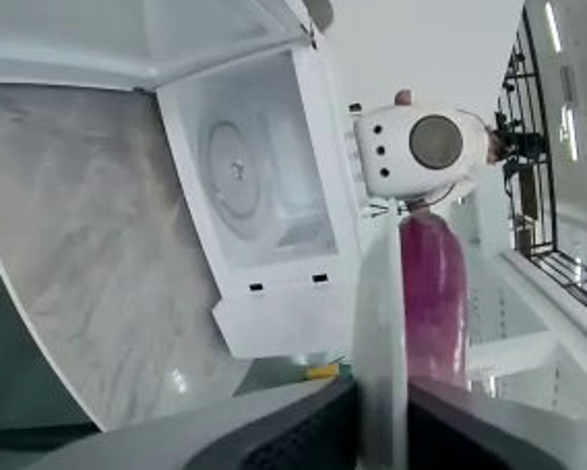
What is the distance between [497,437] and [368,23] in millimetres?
3362

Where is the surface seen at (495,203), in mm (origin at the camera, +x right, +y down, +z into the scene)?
(2938, -465, 3945)

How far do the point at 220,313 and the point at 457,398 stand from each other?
0.42 metres

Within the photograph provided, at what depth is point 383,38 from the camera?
262.9cm

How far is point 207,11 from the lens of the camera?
0.765ft

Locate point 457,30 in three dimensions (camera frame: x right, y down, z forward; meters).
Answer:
(1.507, -2.047, 2.429)

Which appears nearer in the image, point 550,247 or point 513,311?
point 513,311

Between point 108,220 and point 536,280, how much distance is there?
4.16m

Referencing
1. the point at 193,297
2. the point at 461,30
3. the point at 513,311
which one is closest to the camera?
the point at 193,297

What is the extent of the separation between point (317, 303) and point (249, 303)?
3.90 inches

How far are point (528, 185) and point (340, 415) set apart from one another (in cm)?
522.6

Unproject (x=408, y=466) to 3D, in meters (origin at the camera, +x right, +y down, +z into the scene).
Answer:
(0.031, 0.072, 0.078)

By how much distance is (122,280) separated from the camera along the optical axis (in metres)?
0.33

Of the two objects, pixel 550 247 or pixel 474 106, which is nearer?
pixel 474 106

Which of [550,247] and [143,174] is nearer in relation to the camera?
[143,174]

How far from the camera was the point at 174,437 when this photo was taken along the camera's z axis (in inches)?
2.89

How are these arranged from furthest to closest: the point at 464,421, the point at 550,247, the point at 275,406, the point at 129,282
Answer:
the point at 550,247 → the point at 129,282 → the point at 275,406 → the point at 464,421

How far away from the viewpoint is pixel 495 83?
2519mm

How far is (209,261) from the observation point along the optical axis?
1.503 feet

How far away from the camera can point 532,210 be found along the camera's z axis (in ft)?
12.93

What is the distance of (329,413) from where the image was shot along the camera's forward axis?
0.09m

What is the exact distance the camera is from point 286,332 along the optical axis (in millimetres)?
453

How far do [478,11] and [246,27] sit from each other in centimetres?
338.1
